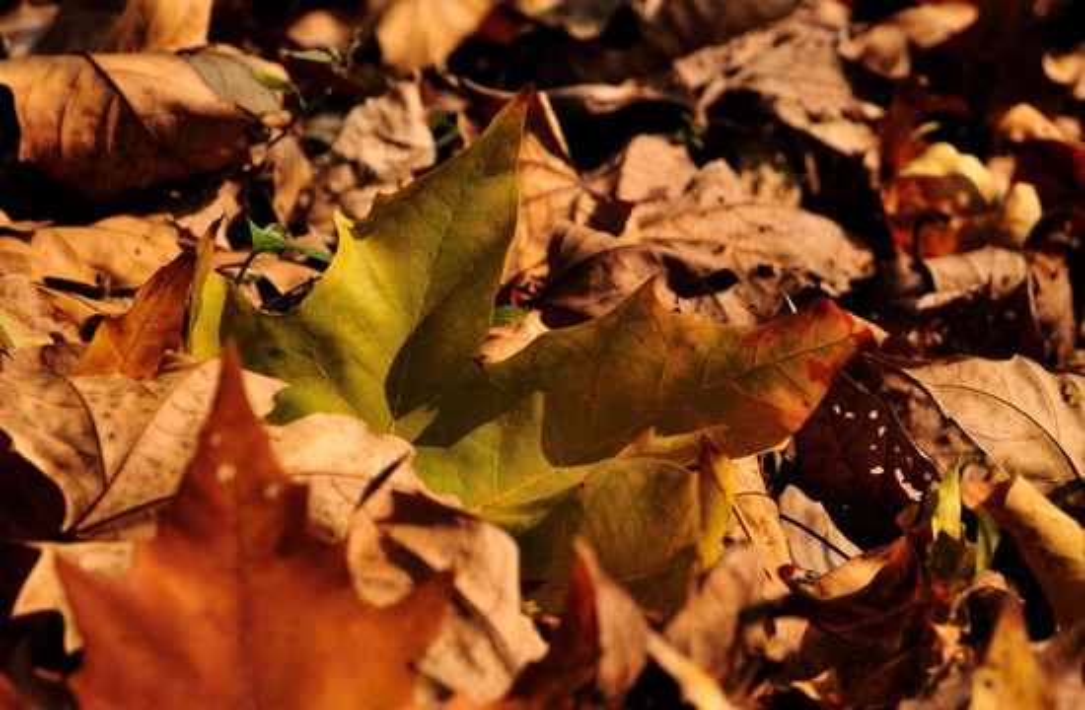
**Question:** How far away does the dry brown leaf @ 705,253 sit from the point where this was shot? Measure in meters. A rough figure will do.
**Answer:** 0.44 m

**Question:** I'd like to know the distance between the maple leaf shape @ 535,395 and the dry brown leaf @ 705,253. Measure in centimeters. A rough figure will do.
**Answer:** 13 cm

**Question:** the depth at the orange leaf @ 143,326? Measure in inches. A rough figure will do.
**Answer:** 13 in

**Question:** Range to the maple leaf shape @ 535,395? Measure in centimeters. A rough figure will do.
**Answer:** 32 cm

